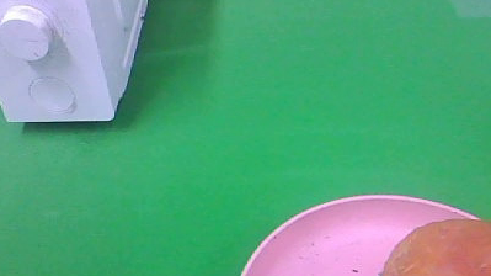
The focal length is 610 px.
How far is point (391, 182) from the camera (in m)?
0.490
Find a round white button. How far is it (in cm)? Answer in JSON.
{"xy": [26, 32], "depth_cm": 43.8}
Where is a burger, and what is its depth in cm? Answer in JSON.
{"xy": [478, 270], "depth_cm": 31.5}
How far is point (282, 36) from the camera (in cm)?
62.0
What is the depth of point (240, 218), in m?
0.467
